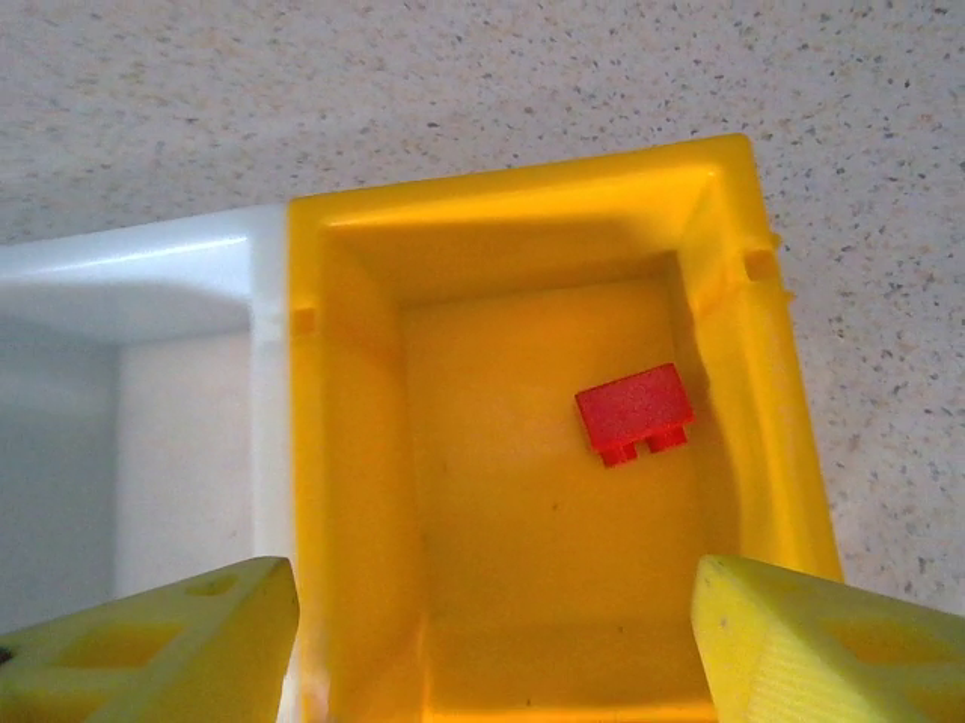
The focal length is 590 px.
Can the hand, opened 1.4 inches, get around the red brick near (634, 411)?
yep
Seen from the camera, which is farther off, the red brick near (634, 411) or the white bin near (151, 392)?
The white bin is further.
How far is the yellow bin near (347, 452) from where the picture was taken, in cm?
15.5 centimetres, roughly.
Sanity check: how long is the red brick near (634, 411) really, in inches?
I make the red brick near (634, 411) about 1.2 inches.
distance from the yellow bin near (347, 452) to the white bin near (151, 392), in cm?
They're about 12.7 centimetres apart.
